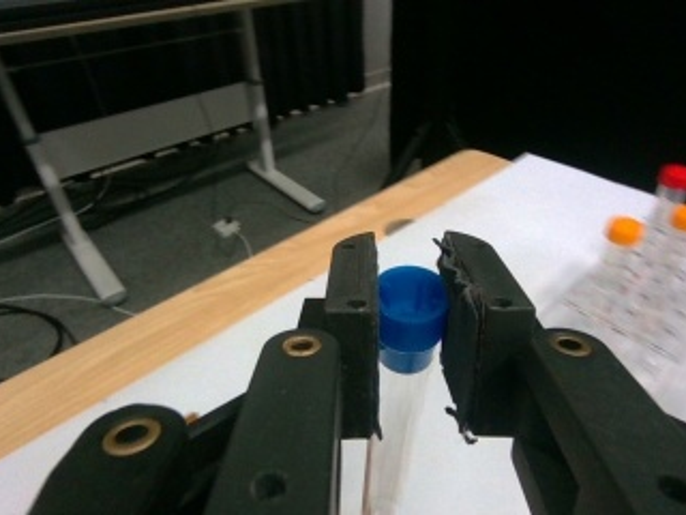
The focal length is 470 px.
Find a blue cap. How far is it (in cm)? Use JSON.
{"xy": [412, 292], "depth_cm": 9.1}
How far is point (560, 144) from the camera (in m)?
1.172
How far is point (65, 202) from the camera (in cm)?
146.4
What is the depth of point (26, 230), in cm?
166.1
